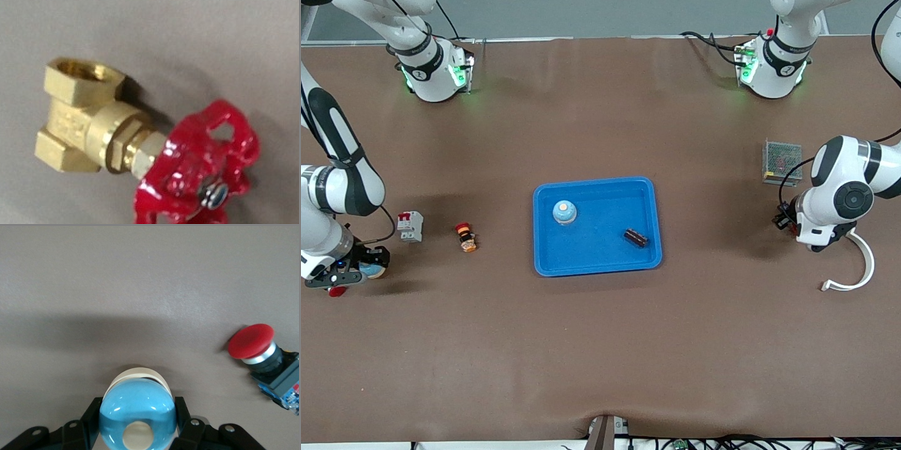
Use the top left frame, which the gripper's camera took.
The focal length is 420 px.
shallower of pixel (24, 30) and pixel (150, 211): Pixel (150, 211).
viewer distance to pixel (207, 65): 5.5 in.
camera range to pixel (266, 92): 5.3 in.
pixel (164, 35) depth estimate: 5.7 in.
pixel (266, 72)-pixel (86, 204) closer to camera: Pixel (266, 72).
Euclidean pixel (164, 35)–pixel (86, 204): 3.1 in.
